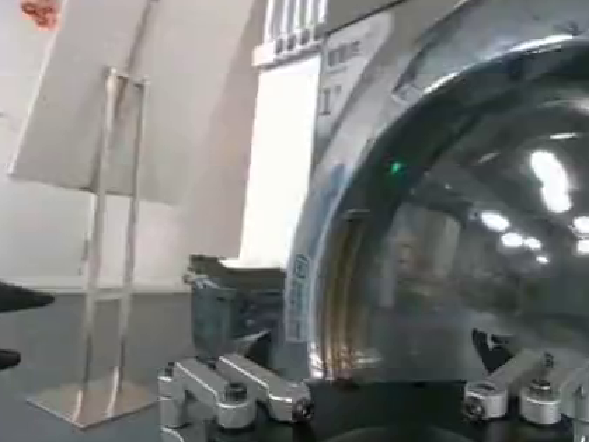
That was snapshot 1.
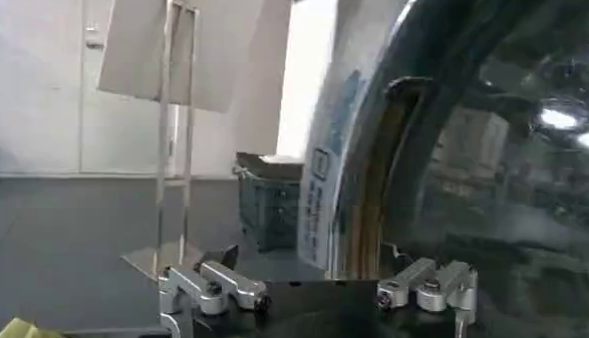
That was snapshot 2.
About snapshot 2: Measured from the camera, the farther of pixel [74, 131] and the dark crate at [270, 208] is pixel [74, 131].
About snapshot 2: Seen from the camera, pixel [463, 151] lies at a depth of 9.4 in.
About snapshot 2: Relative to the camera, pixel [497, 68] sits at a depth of 8.5 in.
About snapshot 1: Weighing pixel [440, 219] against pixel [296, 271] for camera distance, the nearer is pixel [440, 219].
